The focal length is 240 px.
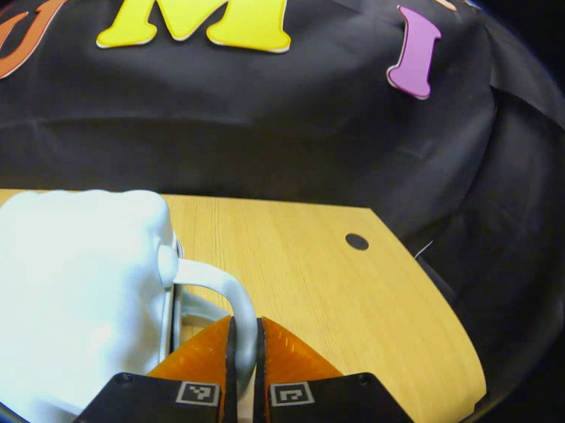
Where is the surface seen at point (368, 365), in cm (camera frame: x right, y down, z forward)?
(12.2, 22.5, 23.3)

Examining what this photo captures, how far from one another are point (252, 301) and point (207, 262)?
0.10 meters

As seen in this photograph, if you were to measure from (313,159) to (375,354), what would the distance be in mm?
395

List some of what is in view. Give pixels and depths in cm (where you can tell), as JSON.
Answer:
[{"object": "wooden table", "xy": [327, 299], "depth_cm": 32.5}, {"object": "pale blue suitcase", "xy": [59, 299]}]

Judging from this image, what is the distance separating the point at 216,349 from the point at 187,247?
278mm

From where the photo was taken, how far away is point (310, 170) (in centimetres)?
46.4

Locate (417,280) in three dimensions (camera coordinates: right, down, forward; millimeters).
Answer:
(284, 156, 413)

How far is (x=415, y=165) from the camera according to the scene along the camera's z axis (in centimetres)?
53.0

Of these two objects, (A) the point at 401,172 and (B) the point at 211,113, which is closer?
(B) the point at 211,113

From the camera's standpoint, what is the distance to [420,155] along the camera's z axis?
1.689ft

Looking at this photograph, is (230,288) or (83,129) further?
(83,129)

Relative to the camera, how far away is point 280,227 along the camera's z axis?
0.45 meters

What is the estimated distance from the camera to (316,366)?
0.08 meters

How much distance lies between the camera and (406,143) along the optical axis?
0.48 m

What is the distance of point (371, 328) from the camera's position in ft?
0.96

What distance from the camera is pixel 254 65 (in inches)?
12.10

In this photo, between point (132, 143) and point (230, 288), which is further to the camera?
point (132, 143)

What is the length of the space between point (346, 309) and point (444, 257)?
551mm
